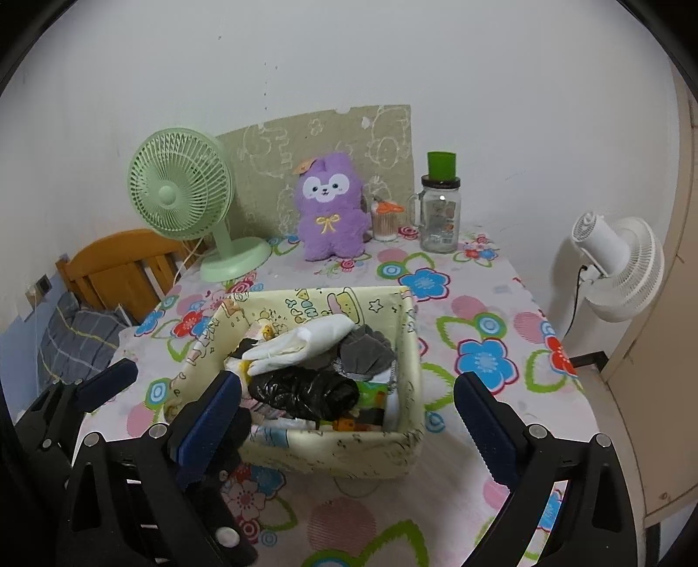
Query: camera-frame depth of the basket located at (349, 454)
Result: roughly 14.6 centimeters
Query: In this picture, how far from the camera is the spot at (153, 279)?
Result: roughly 74.4 centimeters
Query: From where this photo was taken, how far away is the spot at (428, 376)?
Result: roughly 27.8 centimeters
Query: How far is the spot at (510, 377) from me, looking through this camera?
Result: roughly 25.5 centimeters
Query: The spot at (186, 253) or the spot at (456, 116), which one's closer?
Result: the spot at (456, 116)
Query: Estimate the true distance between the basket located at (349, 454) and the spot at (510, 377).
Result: roughly 21.4 centimeters
